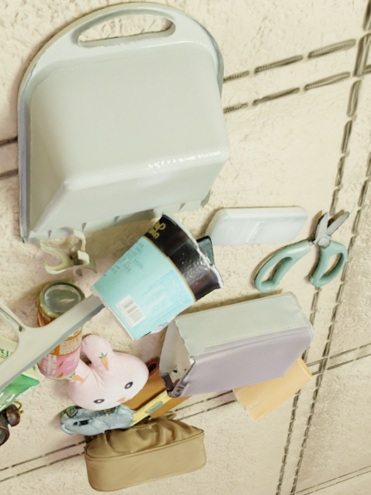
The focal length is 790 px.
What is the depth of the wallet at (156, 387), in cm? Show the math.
Opposite edges: (123, 403), (188, 397)
Actual size ≈ 10.3 cm
Size in the image = √((188 − 123)² + (403 − 397)²) = 65 px
Depth = focal length × actual size ÷ size in the image = 790 × 10.3 ÷ 65 = 125.2 cm
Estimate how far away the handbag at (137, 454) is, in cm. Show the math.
Opposite edges: (85, 466), (204, 437)
Actual size ≈ 20.3 cm
Size in the image = √((204 − 85)² + (466 − 437)²) = 122 px
Depth = focal length × actual size ÷ size in the image = 790 × 20.3 ÷ 122 = 131.5 cm
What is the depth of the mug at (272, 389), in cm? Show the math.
Opposite edges: (242, 406), (311, 373)
Actual size ≈ 13.1 cm
Size in the image = √((311 − 242)² + (406 − 373)²) = 76 px
Depth = focal length × actual size ÷ size in the image = 790 × 13.1 ÷ 76 = 136.2 cm
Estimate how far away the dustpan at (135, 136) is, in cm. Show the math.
Opposite edges: (123, 3), (123, 222)
Actual size ≈ 22.0 cm
Size in the image = 222 − 3 = 219 px
Depth = focal length × actual size ÷ size in the image = 790 × 22.0 ÷ 219 = 79.4 cm
